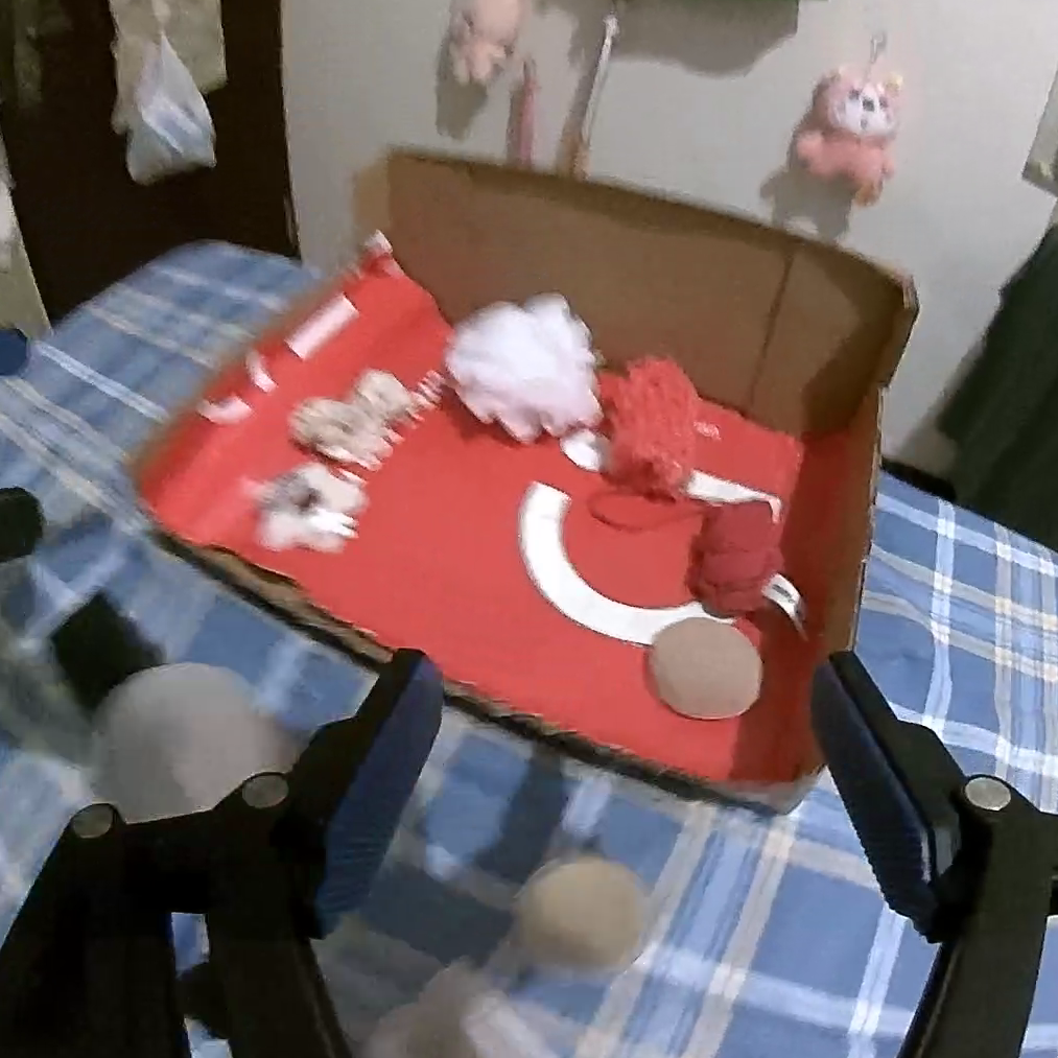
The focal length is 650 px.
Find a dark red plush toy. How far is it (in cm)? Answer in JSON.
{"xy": [733, 560], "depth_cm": 31.4}
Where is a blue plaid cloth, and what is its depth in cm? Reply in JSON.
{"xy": [792, 1023], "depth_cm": 18.7}
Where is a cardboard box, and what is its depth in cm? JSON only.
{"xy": [785, 329], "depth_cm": 37.8}
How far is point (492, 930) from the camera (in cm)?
20.9
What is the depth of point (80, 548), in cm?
28.9
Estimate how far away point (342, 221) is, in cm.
156.1
